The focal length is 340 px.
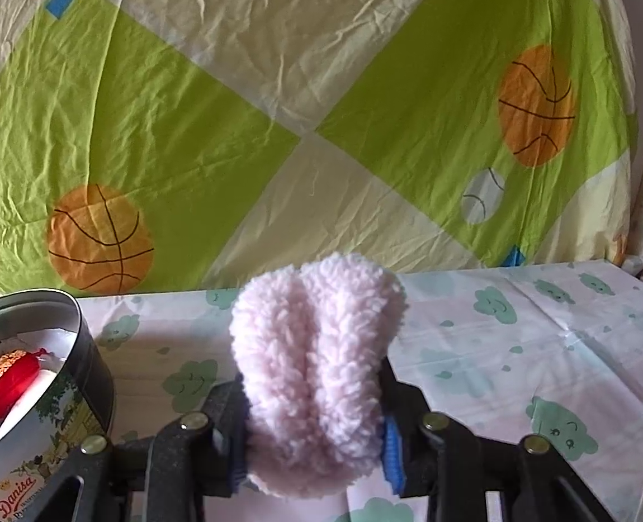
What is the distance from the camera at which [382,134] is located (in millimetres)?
348

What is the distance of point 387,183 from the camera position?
374 mm

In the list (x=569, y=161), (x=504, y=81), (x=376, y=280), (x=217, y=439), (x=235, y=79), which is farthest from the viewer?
(x=569, y=161)

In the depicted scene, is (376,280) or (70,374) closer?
(376,280)

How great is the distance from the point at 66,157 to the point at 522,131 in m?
0.53

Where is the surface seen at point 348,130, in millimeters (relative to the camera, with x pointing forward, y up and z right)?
(336, 135, 28)

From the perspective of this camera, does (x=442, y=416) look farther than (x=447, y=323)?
No

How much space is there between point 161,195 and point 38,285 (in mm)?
235

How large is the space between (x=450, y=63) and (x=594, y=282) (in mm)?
343

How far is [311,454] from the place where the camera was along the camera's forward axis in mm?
77

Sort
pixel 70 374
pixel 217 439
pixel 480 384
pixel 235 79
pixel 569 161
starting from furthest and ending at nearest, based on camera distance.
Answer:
pixel 569 161 > pixel 235 79 > pixel 480 384 > pixel 70 374 > pixel 217 439

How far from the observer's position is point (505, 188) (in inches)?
14.88

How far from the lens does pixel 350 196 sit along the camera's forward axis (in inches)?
14.76

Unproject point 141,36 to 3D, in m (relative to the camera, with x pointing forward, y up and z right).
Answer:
(0.248, 0.222, -0.174)

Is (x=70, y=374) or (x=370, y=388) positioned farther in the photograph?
(x=70, y=374)

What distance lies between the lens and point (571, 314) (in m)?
0.30

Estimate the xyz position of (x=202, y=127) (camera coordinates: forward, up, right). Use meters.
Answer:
(0.300, 0.130, -0.114)

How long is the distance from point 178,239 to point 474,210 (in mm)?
351

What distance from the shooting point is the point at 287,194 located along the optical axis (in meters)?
0.36

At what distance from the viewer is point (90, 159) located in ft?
0.94

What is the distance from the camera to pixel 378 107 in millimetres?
329

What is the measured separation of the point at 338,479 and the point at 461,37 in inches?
16.28

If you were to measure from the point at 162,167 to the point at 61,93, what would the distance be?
153mm
